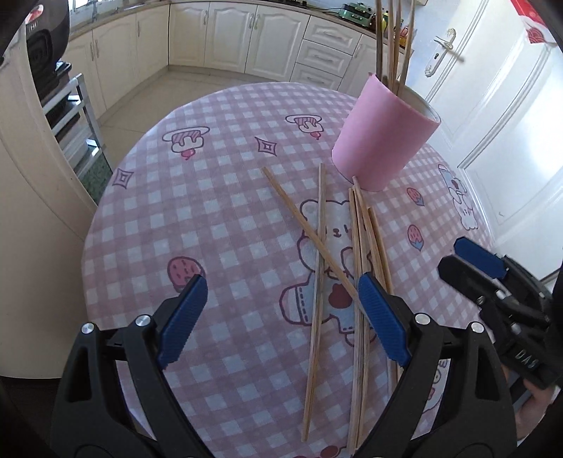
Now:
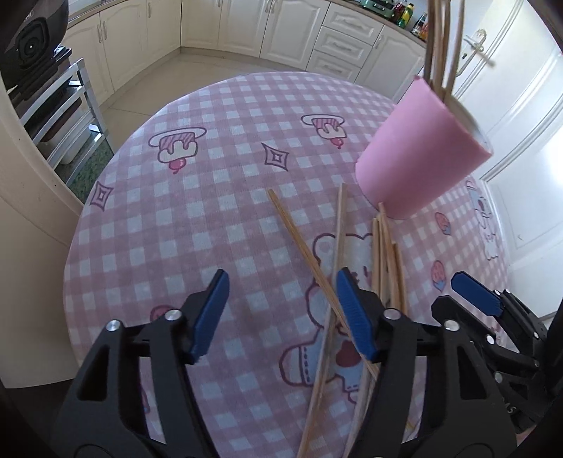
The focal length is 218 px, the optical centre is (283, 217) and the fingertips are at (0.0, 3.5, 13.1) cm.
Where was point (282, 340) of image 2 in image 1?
[280, 281]
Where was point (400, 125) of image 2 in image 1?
[361, 113]
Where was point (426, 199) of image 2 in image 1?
[391, 171]
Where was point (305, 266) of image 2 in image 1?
[295, 222]
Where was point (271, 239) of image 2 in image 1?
[266, 203]
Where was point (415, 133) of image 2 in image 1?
[372, 116]
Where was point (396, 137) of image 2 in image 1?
[359, 122]
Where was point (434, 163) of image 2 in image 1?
[389, 137]
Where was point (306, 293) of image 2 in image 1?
[297, 243]
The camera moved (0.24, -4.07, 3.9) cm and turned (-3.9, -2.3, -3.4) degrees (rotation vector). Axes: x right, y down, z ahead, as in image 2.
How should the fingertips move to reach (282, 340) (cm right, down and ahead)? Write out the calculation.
Same point in image 1: (280, 281)
Lens distortion: too large to triangulate
Depth ~ 12.2 cm
Right of the camera ~ 0.0 cm
Down from the camera ~ 7.8 cm
From the fingertips = (right, down, depth) - fingertips = (0.0, 7.8, 12.2) - (0.0, 3.5, 13.1) = (0.0, 4.3, -0.9) cm
Is that point where the fingertips would close? no
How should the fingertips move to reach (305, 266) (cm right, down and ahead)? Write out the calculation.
Same point in image 1: (295, 222)
Lens distortion: small
Corrected for the turn = (295, 222) rotated by (3.9, 2.3, 3.4) degrees = (304, 208)
Shift in y = 208 - 266 = -58 px
Pixels from centre = 208 - 217 = -9 px
Depth = (focal length * move down - pixels from centre * move ahead) / shift = (218 * (-4.07) - (-9) * 3.9) / (-58) = (-887.26 - (-35.1)) / (-58) = -852.16 / (-58) = 14.7 cm
Right of the camera = (x - centre x) * depth / focal length = (305 - 283) * 14.7 / 218 = 1.5 cm
Down from the camera = (y - centre y) * depth / focal length = (266 - 217) * 14.7 / 218 = 3.3 cm
From the fingertips = (right, down, depth) - fingertips = (1.5, 3.3, 14.7) - (0.0, 3.5, 13.1) = (1.5, -0.2, 1.6) cm
Is that point where the fingertips would close? no
